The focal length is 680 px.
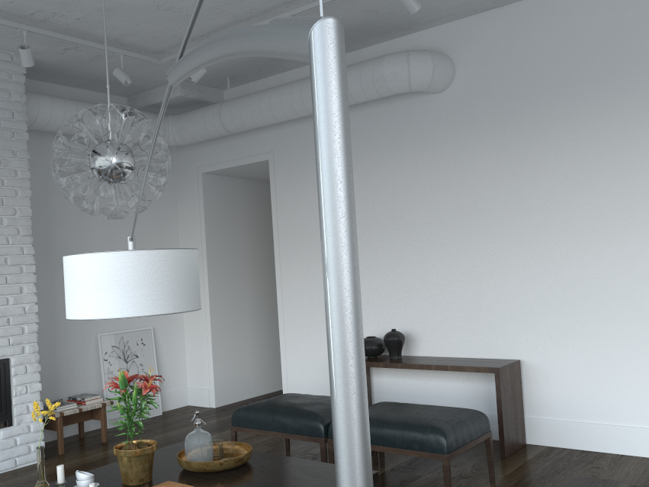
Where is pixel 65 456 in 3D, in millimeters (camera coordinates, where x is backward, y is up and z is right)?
(-5365, -1703, -2066)

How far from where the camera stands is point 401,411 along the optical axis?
4.12m

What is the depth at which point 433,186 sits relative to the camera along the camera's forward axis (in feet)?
17.7

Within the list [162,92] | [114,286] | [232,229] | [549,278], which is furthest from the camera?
[232,229]

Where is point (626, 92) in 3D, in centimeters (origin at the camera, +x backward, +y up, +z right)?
(-453, 100, 201)

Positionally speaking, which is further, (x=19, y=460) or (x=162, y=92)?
(x=162, y=92)

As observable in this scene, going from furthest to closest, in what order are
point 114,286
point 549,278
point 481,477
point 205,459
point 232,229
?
point 232,229
point 549,278
point 481,477
point 205,459
point 114,286

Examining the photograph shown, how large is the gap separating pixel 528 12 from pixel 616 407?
2.84 meters

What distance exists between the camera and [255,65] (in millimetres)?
6072

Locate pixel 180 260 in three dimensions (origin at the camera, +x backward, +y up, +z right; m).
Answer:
(-2.12, -0.05, -0.45)

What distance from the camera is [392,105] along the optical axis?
563 cm

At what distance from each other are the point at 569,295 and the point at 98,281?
12.0 feet

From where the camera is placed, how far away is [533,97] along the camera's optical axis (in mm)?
4905

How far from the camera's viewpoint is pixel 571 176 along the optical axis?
4.75 m

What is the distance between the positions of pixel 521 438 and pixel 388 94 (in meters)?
2.75

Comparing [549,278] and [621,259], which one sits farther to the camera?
[549,278]

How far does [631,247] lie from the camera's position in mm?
4513

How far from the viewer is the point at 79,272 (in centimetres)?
205

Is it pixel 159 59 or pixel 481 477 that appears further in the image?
pixel 159 59

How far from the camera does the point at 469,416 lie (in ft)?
13.2

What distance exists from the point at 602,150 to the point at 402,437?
2382 mm

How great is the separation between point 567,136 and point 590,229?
2.20 feet

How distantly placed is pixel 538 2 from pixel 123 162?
132 inches
